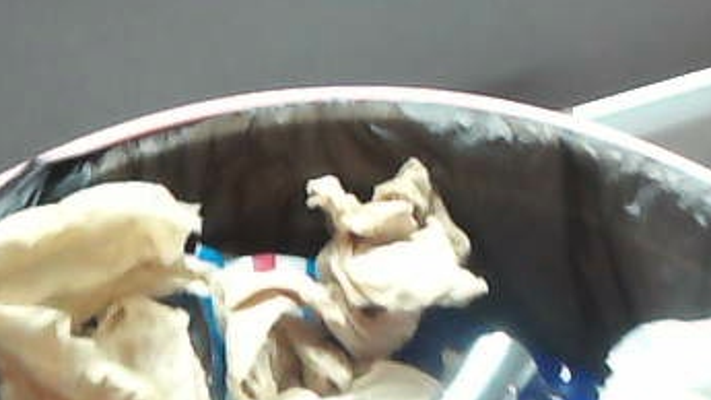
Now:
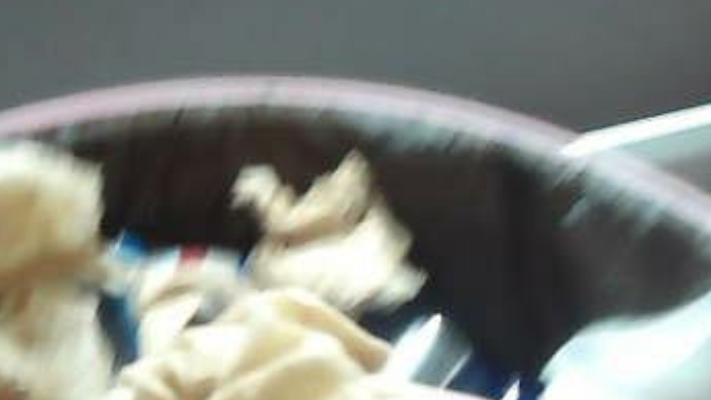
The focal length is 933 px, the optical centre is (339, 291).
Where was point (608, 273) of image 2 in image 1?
[668, 264]
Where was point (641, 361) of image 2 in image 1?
[700, 357]
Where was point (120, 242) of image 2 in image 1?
[199, 245]
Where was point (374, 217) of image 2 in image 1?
[437, 216]
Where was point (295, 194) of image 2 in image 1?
[363, 194]
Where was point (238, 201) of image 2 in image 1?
[309, 203]
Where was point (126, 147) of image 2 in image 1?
[204, 159]
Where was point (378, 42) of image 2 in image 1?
[417, 11]
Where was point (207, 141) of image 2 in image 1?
[278, 149]
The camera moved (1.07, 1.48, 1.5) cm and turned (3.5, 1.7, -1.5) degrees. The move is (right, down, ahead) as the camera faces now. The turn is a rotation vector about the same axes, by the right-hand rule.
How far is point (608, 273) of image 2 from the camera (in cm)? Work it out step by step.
Match in image 1: (668, 264)
Lens distortion: small
With the camera's turn undone = (668, 264) rotated by (-3.5, -1.7, 1.5) degrees = (637, 329)
Shift in y = 329 - 273 = 56 px
Pixels from centre = 329 - 291 = 38 px
Depth = (focal length × move down - pixels from centre × move ahead) / shift = (933 × 1.48 - 38 × 1.5) / 56 = (1380.84 - 57) / 56 = 1323.84 / 56 = 23.6 cm
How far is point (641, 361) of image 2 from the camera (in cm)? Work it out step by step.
Match in image 1: (700, 357)
Lens distortion: small
With the camera's turn undone = (700, 357) rotated by (-3.5, -1.7, 1.5) degrees = (668, 423)
Shift in y = 423 - 361 = 62 px
Pixels from centre = 423 - 291 = 132 px
Depth = (focal length × move down - pixels from centre × move ahead) / shift = (933 × 1.48 - 132 × 1.5) / 62 = (1380.84 - 198) / 62 = 1182.84 / 62 = 19.1 cm
